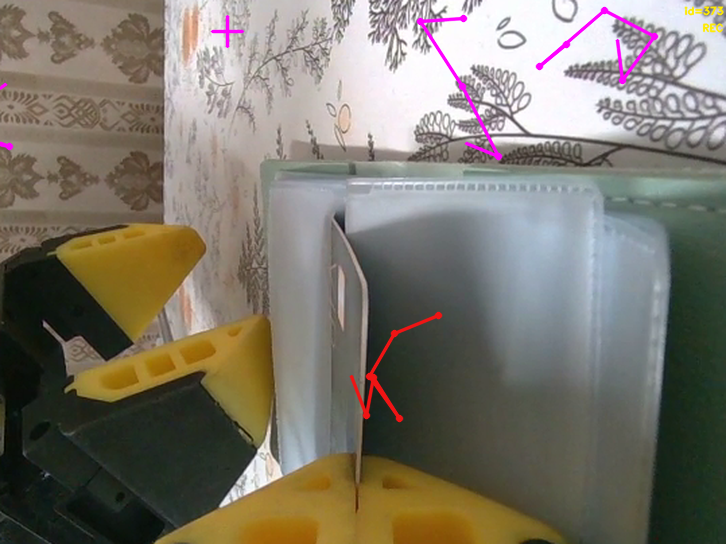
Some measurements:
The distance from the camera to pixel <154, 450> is 0.145 m.
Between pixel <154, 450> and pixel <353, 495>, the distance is 0.093 m.
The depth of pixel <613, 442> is 0.061 m.
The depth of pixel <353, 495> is 0.075 m.
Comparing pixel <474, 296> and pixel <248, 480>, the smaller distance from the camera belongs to pixel <474, 296>.
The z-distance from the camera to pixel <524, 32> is 0.078 m.
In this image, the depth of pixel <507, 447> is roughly 0.076 m.
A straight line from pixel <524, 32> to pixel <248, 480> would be 0.227 m long.
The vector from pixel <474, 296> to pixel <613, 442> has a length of 0.027 m.
